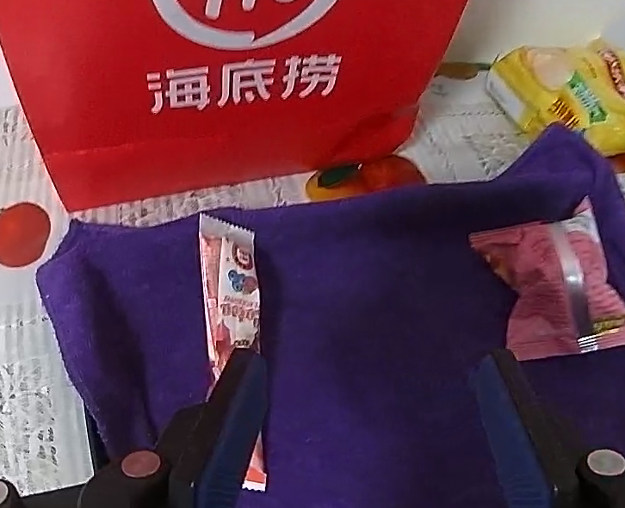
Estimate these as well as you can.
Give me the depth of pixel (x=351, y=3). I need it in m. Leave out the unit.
0.217
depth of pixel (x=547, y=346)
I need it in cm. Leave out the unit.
26.7
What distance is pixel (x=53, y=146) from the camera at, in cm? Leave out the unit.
25.1
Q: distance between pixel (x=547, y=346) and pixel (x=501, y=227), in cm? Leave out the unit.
8.0
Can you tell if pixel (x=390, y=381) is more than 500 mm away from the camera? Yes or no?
No
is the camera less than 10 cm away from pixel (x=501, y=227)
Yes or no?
No
